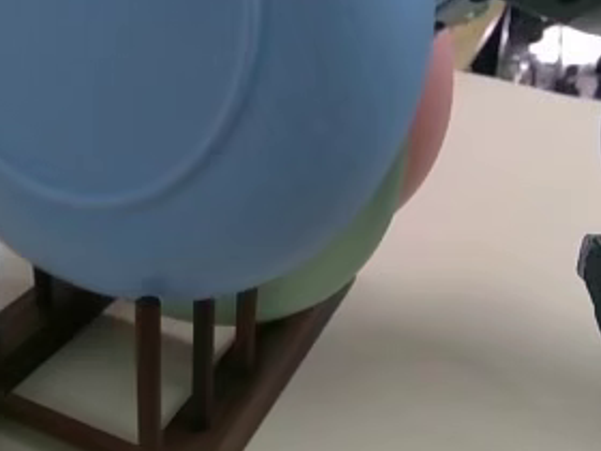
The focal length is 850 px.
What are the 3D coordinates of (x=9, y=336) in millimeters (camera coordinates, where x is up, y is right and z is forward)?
(-46, -119, 341)

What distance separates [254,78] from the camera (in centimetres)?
20.5

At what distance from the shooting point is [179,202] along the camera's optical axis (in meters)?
0.228

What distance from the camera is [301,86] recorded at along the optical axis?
0.676 ft

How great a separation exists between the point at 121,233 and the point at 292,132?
64 millimetres

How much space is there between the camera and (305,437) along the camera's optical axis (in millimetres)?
330

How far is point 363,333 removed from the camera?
1.295 feet

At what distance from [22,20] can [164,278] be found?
0.086m

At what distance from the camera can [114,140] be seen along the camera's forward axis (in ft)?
0.735

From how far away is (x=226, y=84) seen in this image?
208mm

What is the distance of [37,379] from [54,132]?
14.6 centimetres

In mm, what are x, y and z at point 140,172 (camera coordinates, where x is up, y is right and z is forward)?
(14, -43, 226)

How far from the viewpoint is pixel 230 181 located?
0.723 feet

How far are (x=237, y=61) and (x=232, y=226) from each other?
0.048 metres

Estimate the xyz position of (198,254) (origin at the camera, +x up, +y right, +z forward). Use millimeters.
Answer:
(-8, -29, 242)

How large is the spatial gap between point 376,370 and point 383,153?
0.167m

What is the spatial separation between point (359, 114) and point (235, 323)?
5.80 inches

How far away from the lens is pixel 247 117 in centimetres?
21.0
